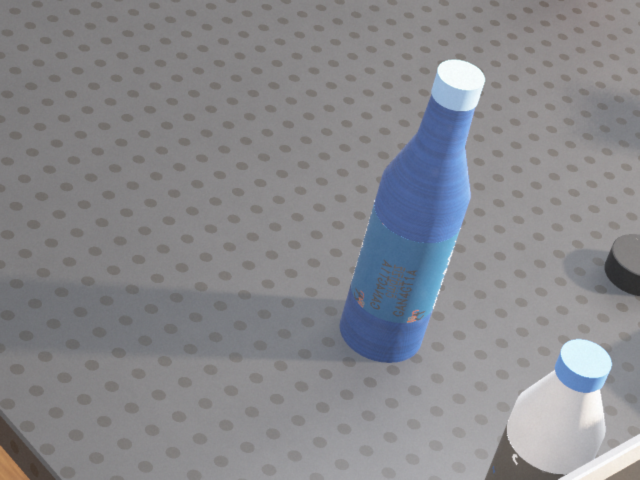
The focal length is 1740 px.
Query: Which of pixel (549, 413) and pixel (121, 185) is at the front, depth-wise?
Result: Pixel (549, 413).
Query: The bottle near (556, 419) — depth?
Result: Approx. 101.1 cm.
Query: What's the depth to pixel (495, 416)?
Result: Approx. 119.8 cm.
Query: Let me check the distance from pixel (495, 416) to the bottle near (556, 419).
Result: Approx. 18.9 cm.
